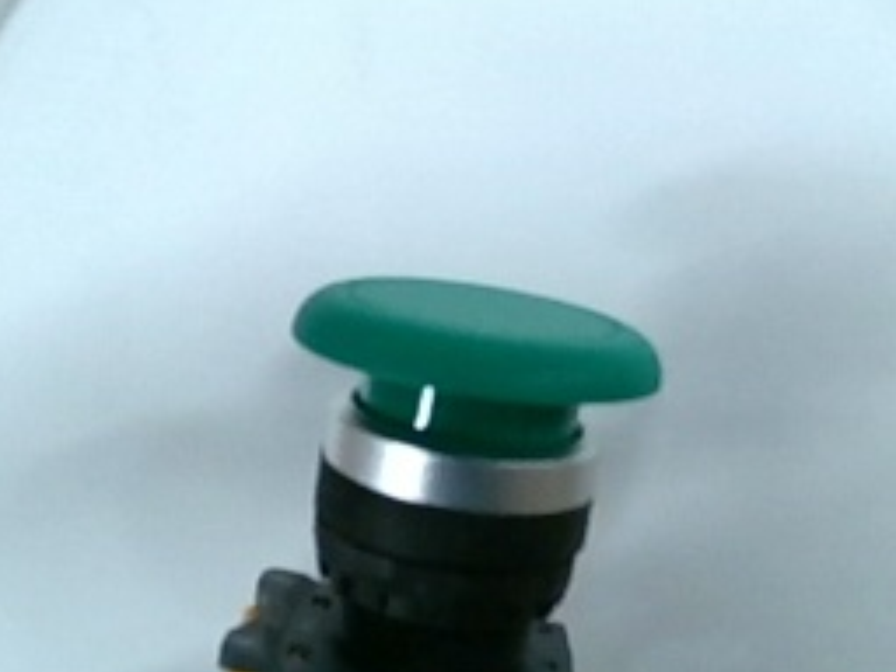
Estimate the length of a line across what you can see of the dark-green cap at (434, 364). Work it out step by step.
Real size ~ 3.8 cm
Endpoints: (309, 349), (649, 392)
Size in the image = sqrt((649 - 309)**2 + (392 - 349)**2) = 343 px
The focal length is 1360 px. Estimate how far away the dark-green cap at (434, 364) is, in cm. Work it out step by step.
Distance = focal length * real size / size in the image = 1360 * 3.8 / 343 = 15.1 cm
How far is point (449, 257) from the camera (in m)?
0.23
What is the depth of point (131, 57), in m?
0.23
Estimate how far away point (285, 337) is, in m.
0.24
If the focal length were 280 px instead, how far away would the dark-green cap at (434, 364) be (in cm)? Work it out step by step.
Distance = focal length * real size / size in the image = 280 * 3.8 / 343 = 3.1 cm
